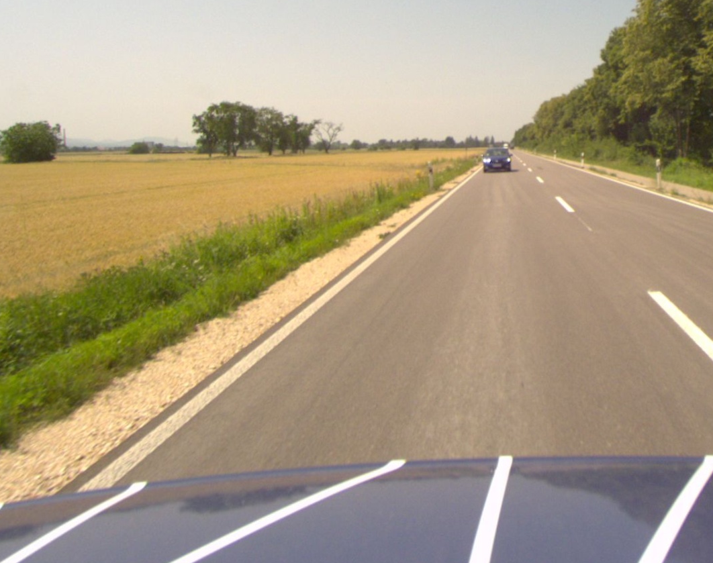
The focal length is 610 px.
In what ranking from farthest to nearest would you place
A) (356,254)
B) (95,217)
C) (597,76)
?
(597,76), (95,217), (356,254)

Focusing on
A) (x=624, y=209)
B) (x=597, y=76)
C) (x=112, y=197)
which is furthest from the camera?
(x=597, y=76)

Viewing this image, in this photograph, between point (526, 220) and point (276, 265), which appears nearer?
point (276, 265)

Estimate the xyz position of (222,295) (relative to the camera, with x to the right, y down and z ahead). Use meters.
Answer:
(-1.38, 0.10, 7.60)

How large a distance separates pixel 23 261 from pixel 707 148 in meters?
48.9

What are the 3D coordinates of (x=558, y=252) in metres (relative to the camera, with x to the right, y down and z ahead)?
(3.13, -0.38, 9.13)

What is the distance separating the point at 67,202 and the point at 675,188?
26801 millimetres

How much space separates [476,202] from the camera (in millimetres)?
17530

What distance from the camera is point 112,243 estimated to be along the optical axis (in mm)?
17198

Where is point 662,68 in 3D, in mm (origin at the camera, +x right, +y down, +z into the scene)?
(18129, -12299, 32035)

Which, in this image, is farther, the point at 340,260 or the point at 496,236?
the point at 496,236

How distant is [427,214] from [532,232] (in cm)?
462

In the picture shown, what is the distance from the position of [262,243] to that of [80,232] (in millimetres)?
10613

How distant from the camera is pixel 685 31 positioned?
3384 centimetres

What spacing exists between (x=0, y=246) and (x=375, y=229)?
1021cm

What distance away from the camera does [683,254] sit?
845 cm

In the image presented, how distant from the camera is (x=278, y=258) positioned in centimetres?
1109

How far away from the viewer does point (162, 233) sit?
18805mm

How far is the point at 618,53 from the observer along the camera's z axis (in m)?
47.9

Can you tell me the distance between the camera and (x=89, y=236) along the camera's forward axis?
1926 centimetres

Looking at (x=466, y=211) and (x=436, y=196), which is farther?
(x=436, y=196)

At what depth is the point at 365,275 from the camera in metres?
8.92

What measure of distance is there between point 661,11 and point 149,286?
115ft
